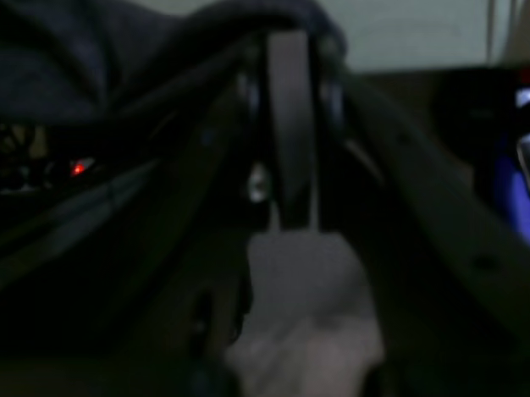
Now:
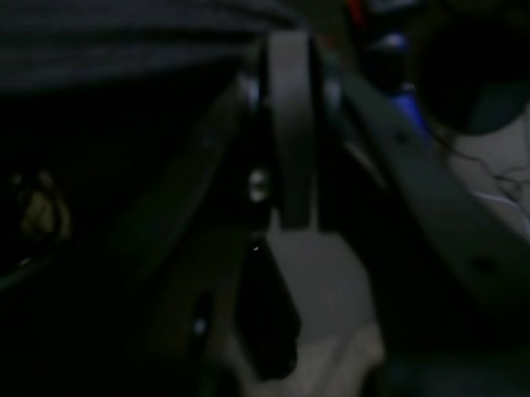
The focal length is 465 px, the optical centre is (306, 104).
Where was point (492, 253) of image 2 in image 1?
on the gripper
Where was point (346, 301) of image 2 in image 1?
[303, 287]
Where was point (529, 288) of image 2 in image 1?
on the gripper
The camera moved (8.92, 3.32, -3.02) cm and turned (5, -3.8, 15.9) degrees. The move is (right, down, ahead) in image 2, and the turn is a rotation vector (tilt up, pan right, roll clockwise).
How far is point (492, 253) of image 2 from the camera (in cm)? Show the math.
Same point in image 1: it moves with the camera, so can't triangulate
Depth by eye ≈ 5.8 cm
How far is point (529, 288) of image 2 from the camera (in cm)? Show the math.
Same point in image 1: it moves with the camera, so can't triangulate
Depth by eye ≈ 5.3 cm
